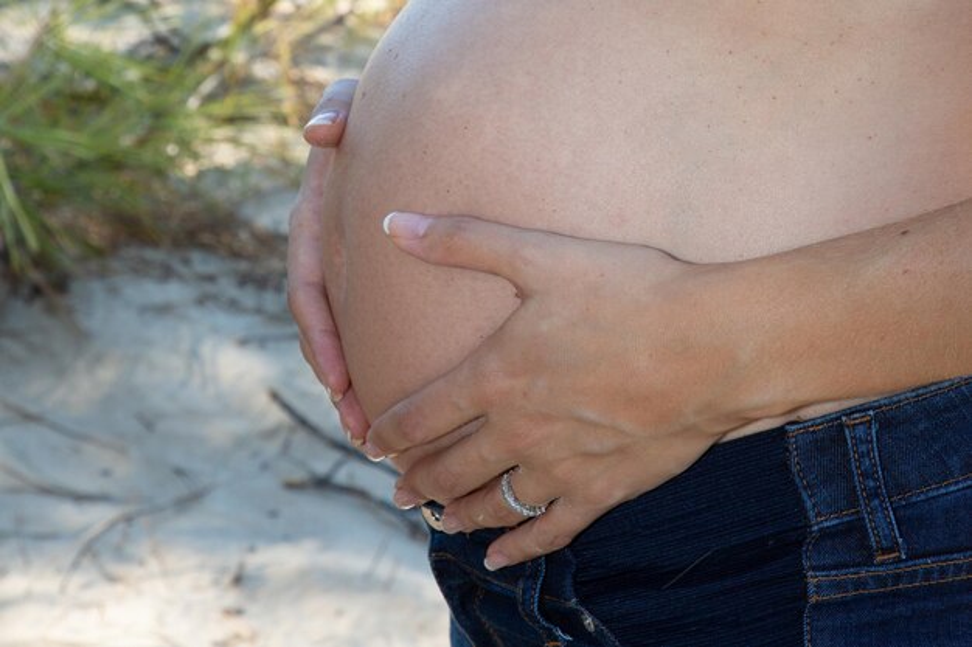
Before the grasp: does the belt loop at (873, 487) fit within a 2 centimetres grip aperture? True or false? True
How much length does the belt loop at (873, 487) have? A rough figure will do. Approximately 5 centimetres.
